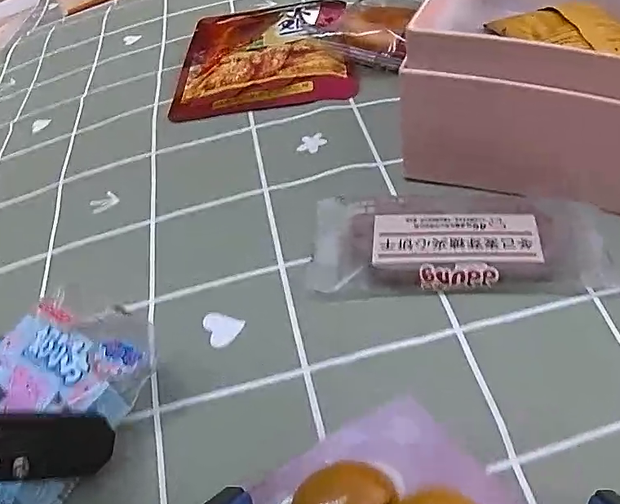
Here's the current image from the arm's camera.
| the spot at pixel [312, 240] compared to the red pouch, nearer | spot at pixel [312, 240] |
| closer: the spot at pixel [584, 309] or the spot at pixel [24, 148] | spot at pixel [584, 309] |
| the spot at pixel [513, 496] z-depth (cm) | 14.7 |
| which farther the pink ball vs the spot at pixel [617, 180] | no pink ball in view |
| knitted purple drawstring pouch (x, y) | not in this picture |
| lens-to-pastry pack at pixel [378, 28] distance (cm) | 31.4 |
